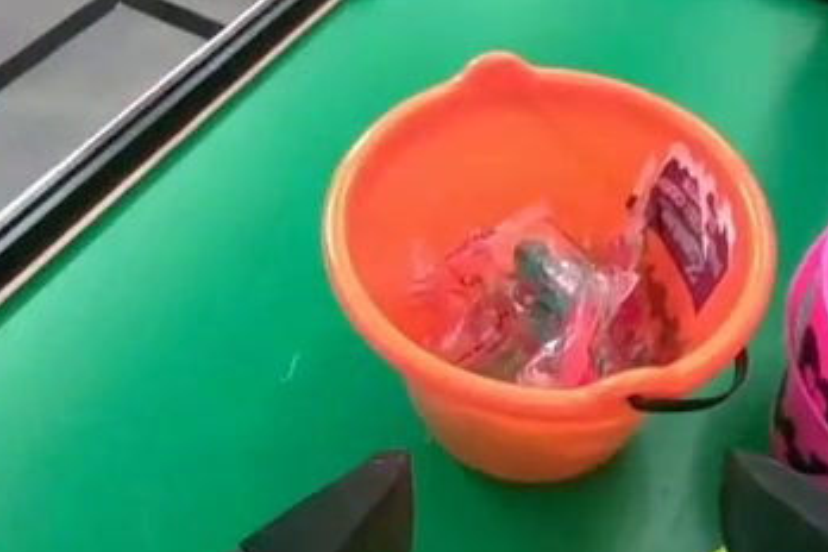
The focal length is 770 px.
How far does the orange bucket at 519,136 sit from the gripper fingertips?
The orange bucket at 519,136 is located 26.3 centimetres from the end effector's fingertips.
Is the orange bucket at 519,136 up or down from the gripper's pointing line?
For pointing at the orange bucket at 519,136, the required vertical shift in the gripper's frame is up.
